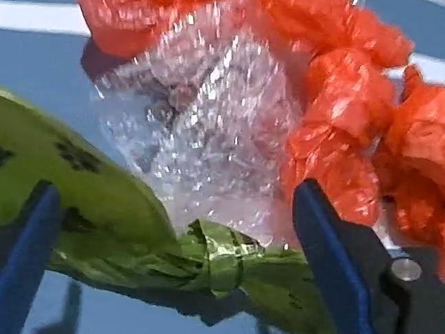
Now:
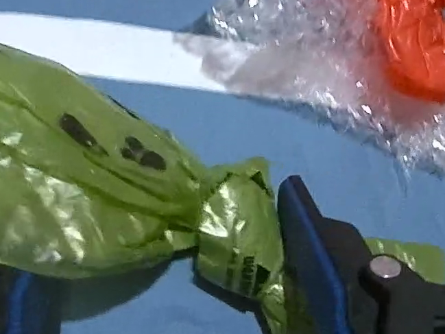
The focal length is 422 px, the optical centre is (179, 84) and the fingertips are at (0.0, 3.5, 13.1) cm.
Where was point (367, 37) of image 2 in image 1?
[275, 189]
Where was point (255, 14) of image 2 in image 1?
[160, 182]
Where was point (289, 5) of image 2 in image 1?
[194, 171]
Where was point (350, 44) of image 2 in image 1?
[258, 197]
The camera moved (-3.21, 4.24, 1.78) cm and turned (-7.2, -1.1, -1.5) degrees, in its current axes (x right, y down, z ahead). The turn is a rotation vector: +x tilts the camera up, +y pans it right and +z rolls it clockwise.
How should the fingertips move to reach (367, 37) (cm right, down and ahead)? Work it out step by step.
Same point in image 1: (275, 189)
Lens distortion: too large to triangulate
Estimated depth ≈ 15.6 cm
Right of the camera ≈ 7.5 cm
Down from the camera ≈ -1.9 cm
Offset = (right, down, depth) - fingertips = (7.5, -1.9, 15.6) - (0.0, 3.5, 13.1) = (7.5, -5.4, 2.5) cm
Between the fingers? no
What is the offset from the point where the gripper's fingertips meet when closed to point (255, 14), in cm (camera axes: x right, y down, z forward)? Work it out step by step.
Same point in image 1: (160, 182)
Lens distortion: small
Corrected for the turn = (160, 182) rotated by (7.2, 1.1, 1.5) degrees = (167, 127)
Disparity in y = 127 - 14 = 113 px
Pixels from centre = 127 - 84 = 43 px
Depth = (focal length · move down - pixels from centre · move ahead) / disparity = (422 · 4.24 - 43 · 1.78) / 113 = (1789.28 - 76.54) / 113 = 1712.74 / 113 = 15.2 cm
Right of the camera = (x - centre x) · depth / focal length = (255 - 179) · 15.2 / 422 = 2.7 cm
Down from the camera = (y - centre y) · depth / focal length = (14 - 84) · 15.2 / 422 = -2.5 cm
Offset = (right, down, depth) - fingertips = (2.7, -2.5, 15.2) - (0.0, 3.5, 13.1) = (2.7, -6.0, 2.1) cm
Between the fingers? no
